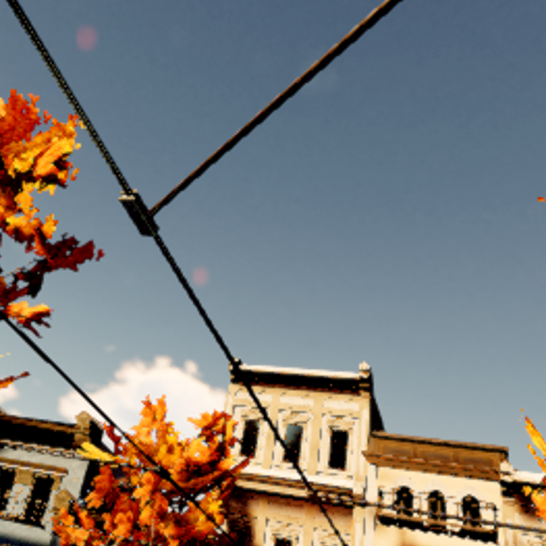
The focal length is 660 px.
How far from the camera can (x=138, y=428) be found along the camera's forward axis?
2293 cm

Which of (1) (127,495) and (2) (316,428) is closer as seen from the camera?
(1) (127,495)

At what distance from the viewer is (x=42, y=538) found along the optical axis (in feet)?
83.5

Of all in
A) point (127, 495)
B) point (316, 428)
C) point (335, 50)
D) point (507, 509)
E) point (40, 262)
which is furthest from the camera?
point (316, 428)

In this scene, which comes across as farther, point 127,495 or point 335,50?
point 127,495

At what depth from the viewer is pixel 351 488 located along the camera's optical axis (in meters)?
24.1

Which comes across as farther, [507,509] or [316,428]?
[316,428]

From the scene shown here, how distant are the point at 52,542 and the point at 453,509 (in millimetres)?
13899

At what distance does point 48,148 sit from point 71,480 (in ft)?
65.1

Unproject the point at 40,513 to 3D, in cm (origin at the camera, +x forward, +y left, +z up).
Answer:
(2519, 887, -886)

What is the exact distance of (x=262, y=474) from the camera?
24908 mm

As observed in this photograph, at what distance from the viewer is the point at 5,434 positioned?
1106 inches

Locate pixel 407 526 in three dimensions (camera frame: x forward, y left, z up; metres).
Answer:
(23.34, -3.85, -7.65)

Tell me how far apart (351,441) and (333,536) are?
10.3 feet

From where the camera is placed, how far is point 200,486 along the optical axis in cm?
2138

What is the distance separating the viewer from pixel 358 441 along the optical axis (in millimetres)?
25136

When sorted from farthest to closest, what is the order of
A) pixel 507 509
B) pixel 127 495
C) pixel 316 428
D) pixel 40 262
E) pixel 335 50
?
pixel 316 428 → pixel 507 509 → pixel 127 495 → pixel 40 262 → pixel 335 50

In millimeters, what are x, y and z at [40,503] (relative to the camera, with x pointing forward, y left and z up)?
(26304, 9278, -8868)

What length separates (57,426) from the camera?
89.0ft

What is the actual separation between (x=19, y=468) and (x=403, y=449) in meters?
14.8

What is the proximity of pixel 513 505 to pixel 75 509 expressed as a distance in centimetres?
1393

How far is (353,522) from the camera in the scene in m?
23.8

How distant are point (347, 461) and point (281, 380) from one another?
3.74 meters
